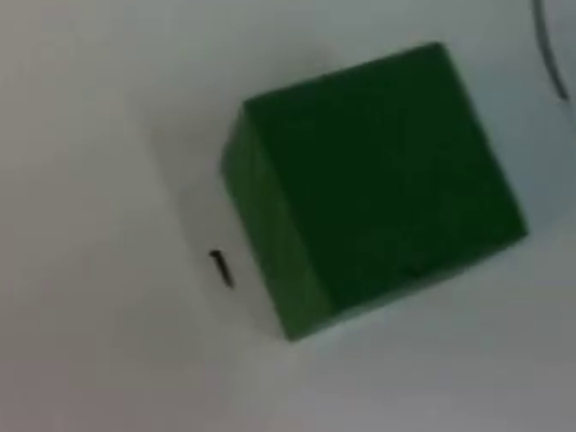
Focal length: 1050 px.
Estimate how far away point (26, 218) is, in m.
0.256
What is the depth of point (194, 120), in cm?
27.8
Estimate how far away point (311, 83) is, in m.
0.232
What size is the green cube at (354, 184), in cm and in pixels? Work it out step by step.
Real size ≈ 6.3 cm
Endpoints: (247, 230), (483, 131)
Size in the image = √((483 − 247)² + (230 − 131)²) = 256 px
